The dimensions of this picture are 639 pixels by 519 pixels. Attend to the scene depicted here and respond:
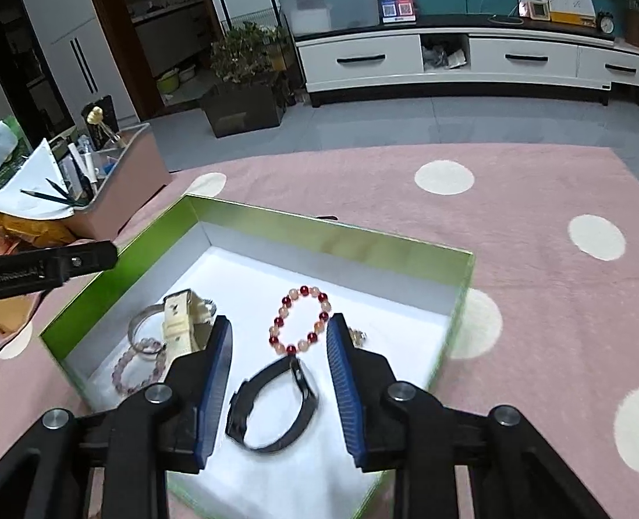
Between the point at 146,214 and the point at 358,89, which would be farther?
the point at 358,89

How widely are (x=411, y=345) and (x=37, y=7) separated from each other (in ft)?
10.978

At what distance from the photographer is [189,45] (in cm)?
296.1

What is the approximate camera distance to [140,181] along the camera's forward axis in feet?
1.561

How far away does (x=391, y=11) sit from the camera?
4.564 feet

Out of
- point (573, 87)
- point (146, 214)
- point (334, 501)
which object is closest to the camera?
point (334, 501)

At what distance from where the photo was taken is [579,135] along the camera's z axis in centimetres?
119.0

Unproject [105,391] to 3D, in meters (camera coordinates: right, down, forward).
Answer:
(-0.188, 0.124, 0.264)

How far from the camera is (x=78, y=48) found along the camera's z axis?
6.295 ft

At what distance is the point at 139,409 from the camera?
0.069 metres

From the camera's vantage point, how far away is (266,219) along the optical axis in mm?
298

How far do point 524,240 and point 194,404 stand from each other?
0.329m

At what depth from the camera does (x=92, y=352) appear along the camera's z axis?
0.277 meters

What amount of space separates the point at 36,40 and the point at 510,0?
346.0 centimetres

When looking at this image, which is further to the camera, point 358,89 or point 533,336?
point 358,89

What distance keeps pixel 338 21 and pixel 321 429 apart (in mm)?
1730

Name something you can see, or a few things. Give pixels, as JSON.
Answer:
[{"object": "red-and-peach bead bracelet", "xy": [301, 318]}, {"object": "black watch band", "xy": [276, 406]}]

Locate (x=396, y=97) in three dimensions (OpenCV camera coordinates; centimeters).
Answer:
(40.9, -81.8, 167.7)
